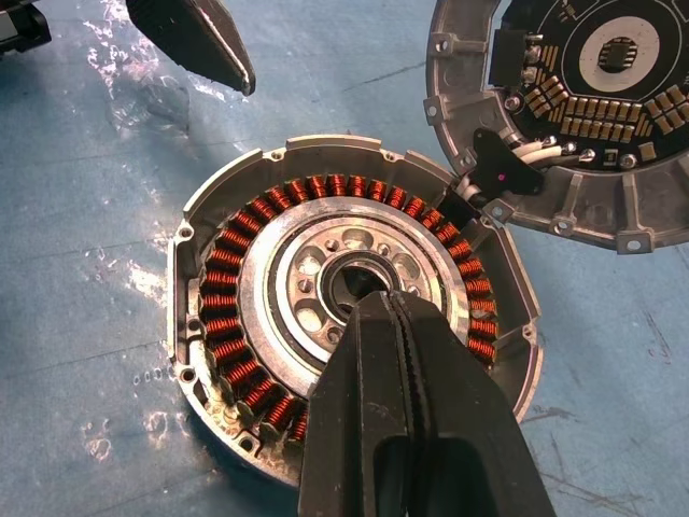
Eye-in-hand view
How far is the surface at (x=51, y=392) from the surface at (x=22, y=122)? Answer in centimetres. About 9.3 cm
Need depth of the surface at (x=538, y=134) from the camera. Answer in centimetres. About 11.5 cm
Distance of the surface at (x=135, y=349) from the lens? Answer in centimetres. About 12.0 cm
